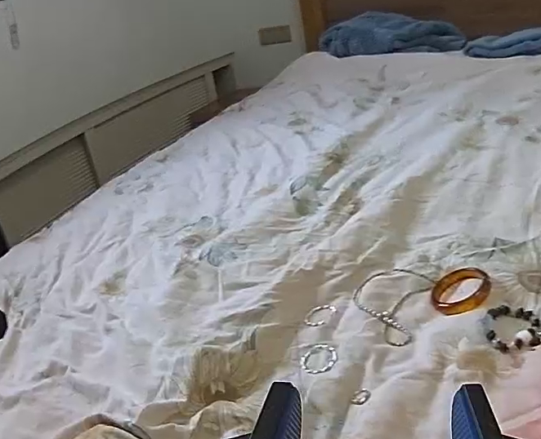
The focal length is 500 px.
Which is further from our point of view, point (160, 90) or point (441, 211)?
point (160, 90)

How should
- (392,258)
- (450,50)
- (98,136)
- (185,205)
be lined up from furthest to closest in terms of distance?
1. (98,136)
2. (450,50)
3. (185,205)
4. (392,258)

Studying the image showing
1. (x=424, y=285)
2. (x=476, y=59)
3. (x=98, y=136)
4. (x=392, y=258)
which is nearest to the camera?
(x=424, y=285)

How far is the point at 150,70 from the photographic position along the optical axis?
80.38 inches

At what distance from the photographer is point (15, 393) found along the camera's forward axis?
0.563 m

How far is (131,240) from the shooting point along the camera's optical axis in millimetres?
900

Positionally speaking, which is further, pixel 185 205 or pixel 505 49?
pixel 505 49

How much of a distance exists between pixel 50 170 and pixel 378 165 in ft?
4.161

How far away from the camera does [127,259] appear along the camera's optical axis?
2.733 feet

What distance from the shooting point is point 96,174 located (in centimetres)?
188.3

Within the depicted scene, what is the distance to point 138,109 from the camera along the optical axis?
79.67 inches

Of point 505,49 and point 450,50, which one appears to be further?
point 450,50

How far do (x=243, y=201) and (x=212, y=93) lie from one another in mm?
1587

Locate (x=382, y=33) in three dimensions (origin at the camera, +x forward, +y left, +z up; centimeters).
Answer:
(160.8, -35.4, 64.2)

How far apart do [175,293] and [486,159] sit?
1.995 ft

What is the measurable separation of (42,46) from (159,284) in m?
1.287

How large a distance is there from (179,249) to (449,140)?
583 mm

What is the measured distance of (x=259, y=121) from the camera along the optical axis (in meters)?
1.441

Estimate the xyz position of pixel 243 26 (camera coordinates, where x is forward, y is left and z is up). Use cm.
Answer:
(236.5, 16.1, 94.8)

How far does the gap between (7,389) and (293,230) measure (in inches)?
19.09

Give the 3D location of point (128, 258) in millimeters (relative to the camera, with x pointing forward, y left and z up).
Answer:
(838, 244, -61)

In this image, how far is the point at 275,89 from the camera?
1.728m

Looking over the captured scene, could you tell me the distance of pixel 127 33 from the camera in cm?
189.8
